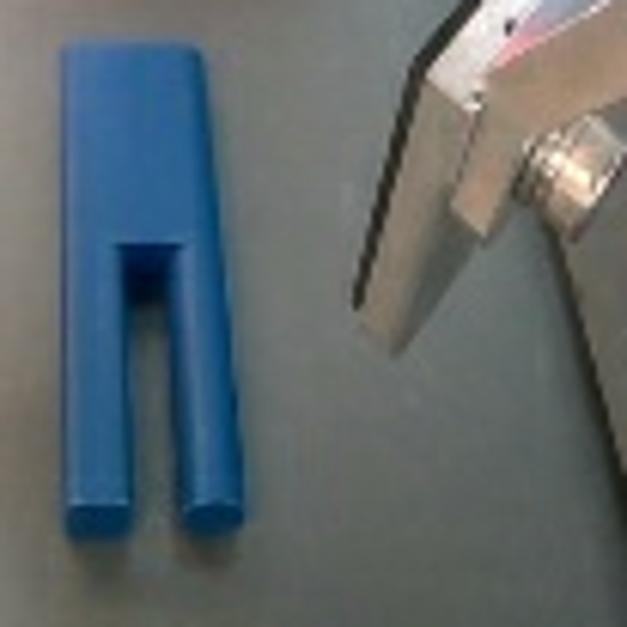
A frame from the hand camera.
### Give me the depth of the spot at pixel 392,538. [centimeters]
About 22.3 centimeters.

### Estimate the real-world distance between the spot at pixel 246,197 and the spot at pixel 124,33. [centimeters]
About 5.5 centimeters.

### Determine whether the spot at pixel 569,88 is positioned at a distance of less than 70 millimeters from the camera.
Nope.

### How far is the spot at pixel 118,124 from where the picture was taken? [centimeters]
About 23.6 centimeters.

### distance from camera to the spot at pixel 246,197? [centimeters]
About 25.4 centimeters.

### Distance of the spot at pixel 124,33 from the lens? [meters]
About 0.269 meters.

